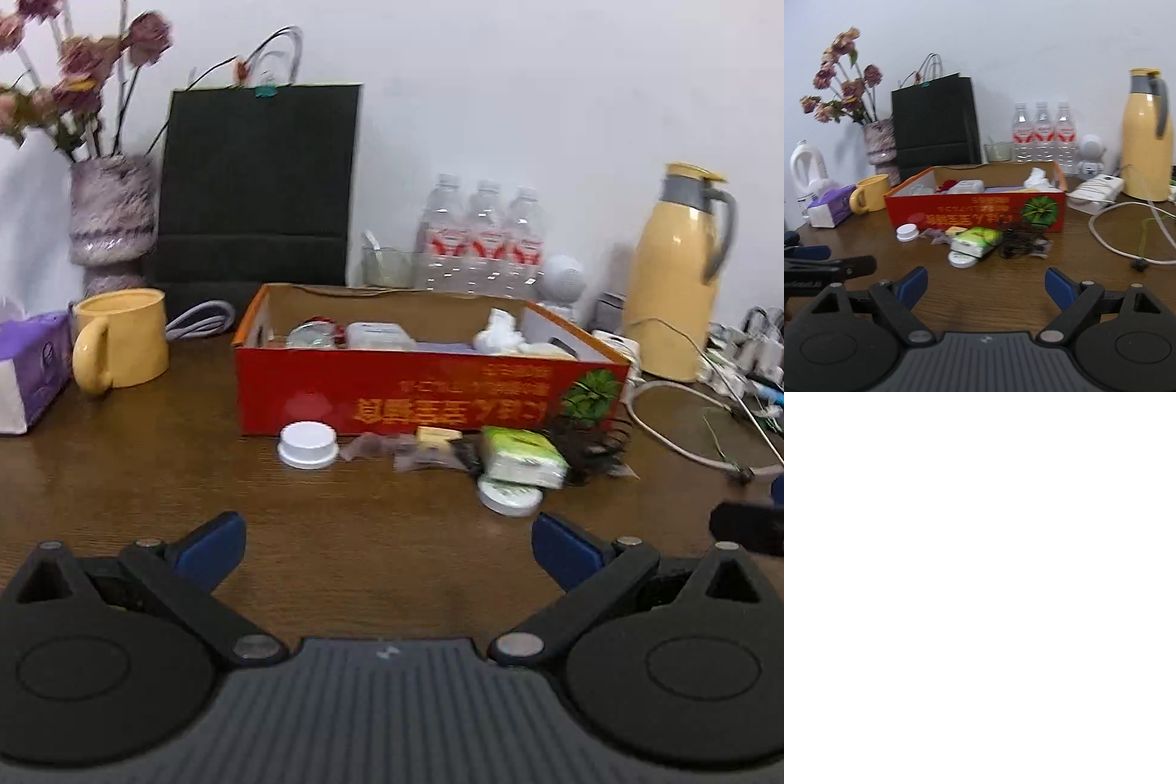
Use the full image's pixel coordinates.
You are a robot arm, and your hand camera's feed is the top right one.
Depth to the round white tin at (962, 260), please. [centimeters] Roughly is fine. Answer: 30 centimeters.
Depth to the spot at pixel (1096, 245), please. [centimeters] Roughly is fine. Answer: 30 centimeters.
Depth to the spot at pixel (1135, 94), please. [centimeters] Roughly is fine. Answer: 39 centimeters.
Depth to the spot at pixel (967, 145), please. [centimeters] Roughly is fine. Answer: 62 centimeters.
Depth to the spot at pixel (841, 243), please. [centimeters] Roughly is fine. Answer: 40 centimeters.
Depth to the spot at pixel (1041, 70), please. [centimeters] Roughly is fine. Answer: 58 centimeters.
